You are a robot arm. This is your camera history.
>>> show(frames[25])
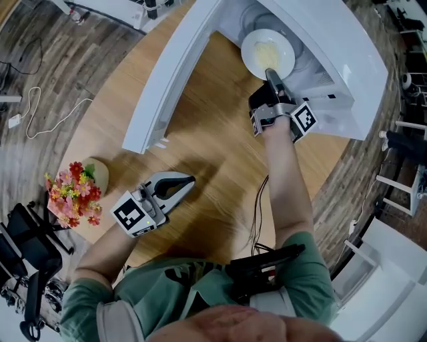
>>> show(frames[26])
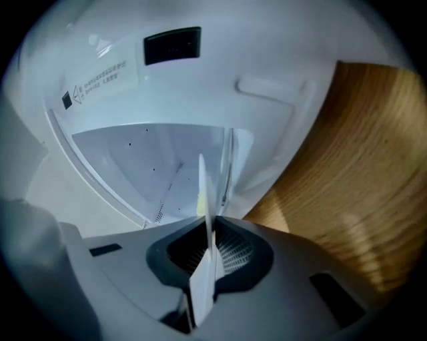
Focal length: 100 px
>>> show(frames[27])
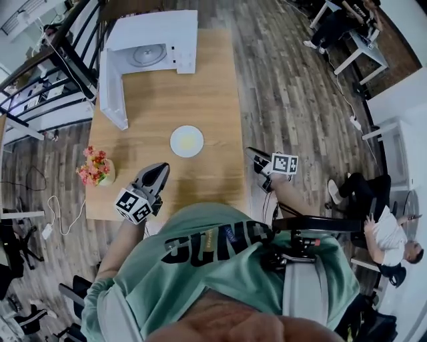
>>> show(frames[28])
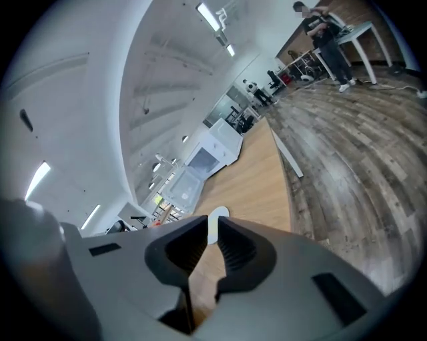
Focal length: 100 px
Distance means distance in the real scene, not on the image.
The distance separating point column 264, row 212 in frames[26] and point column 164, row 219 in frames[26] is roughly 26 cm.
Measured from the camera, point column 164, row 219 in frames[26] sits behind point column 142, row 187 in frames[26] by 5 cm.
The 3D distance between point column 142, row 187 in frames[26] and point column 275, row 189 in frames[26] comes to 26 cm.
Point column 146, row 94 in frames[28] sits 252 cm from the camera.
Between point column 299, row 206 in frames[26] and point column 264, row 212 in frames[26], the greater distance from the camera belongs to point column 264, row 212 in frames[26].
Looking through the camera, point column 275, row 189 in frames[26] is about 11 cm away.
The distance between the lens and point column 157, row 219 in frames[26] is 24 cm.
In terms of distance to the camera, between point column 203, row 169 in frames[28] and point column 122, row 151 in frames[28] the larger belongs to point column 122, row 151 in frames[28].
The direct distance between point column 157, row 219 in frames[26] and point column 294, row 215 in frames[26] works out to 31 cm.
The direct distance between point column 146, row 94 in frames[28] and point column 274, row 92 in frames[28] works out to 555 cm.
